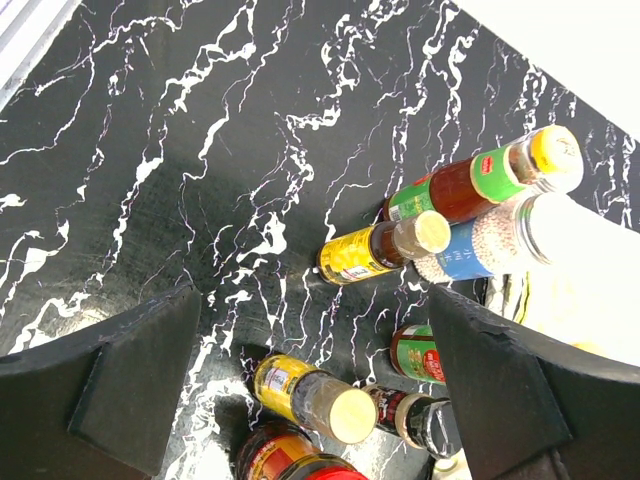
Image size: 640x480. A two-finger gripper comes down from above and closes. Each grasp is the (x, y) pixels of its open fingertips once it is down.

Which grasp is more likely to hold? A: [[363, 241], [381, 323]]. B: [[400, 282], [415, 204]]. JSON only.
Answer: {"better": "B", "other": "misses"}

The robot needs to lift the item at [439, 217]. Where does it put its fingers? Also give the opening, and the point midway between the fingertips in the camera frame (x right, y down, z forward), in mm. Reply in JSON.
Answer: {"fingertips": [[388, 208], [412, 276]], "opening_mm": 50, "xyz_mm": [55, -1, 273]}

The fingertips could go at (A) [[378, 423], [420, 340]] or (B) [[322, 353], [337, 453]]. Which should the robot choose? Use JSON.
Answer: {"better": "B", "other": "misses"}

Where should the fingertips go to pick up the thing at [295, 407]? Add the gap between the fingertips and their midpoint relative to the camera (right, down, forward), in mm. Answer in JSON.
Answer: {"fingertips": [[303, 448], [339, 362]], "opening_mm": 52, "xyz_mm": [0, 95, 230]}

